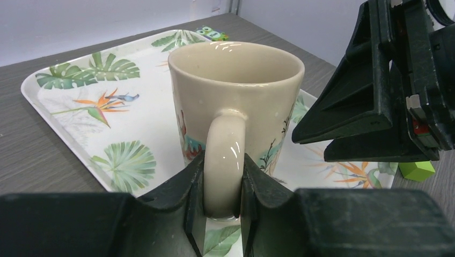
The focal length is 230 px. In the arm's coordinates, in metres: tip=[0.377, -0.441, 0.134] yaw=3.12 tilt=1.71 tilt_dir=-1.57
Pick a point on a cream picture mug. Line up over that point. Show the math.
Cream picture mug: pixel (251, 65)
Spot straight below the gripper: (223, 157)
Error right in the image ≈ 0.018 m
Error up in the image ≈ 0.077 m
Image right, in the arm's axes = (cos(yaw), sin(yaw)) = (cos(3.12), sin(3.12)) = (-1.000, 0.022)
Image up, in the arm's axes = (-sin(yaw), cos(yaw)) = (-0.022, -1.000)
Move = error right * image right + error up * image up = 0.018 * (-1.000, 0.022) + 0.077 * (-0.022, -1.000) = (-0.020, -0.077) m
Target = tip + move = (0.377, -0.441) + (-0.020, -0.077) = (0.357, -0.518) m
Distance to move = sqrt((-0.020)^2 + (-0.077)^2) = 0.080 m
Lined up before the move (within 0.02 m)? 0.080 >= 0.02, so no
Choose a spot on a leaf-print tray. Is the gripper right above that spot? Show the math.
Leaf-print tray: pixel (100, 96)
Spot straight below the gripper: (223, 157)
Error right in the image ≈ -0.165 m
Error up in the image ≈ 0.171 m
Image right, in the arm's axes = (cos(yaw), sin(yaw)) = (cos(3.12), sin(3.12)) = (-1.000, 0.022)
Image up, in the arm's axes = (-sin(yaw), cos(yaw)) = (-0.022, -1.000)
Move = error right * image right + error up * image up = -0.165 * (-1.000, 0.022) + 0.171 * (-0.022, -1.000) = (0.161, -0.175) m
Target = tip + move = (0.377, -0.441) + (0.161, -0.175) = (0.538, -0.616) m
Distance to move = sqrt(0.161^2 + (-0.175)^2) = 0.238 m
Lined up (within 0.02 m)? 0.238 >= 0.02, so no
